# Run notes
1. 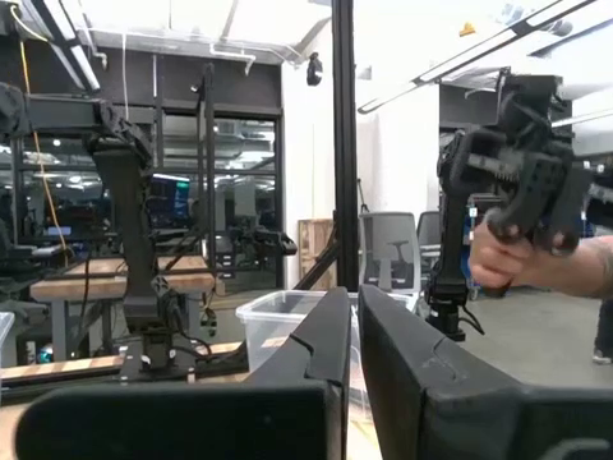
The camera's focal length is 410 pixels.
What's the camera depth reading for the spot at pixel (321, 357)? Approx. 2.6 inches.
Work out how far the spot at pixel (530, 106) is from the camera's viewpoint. Approx. 15.3 inches.
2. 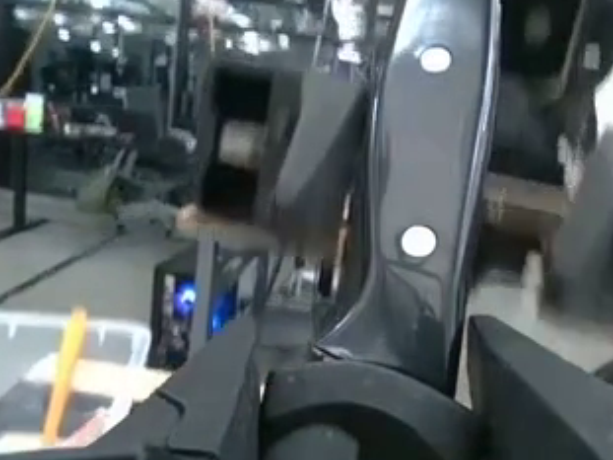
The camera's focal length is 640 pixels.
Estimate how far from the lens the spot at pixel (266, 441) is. Approx. 3.0 inches.
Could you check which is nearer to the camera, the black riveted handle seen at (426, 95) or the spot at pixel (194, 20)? The black riveted handle seen at (426, 95).
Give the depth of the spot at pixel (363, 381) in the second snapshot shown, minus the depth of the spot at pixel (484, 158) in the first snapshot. -11.8 inches.
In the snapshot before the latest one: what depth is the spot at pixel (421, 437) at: Approx. 2.4 inches.
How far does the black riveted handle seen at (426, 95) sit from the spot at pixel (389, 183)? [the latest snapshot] Approx. 0.7 inches.
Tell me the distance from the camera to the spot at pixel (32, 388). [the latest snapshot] Approx. 25.1 inches.
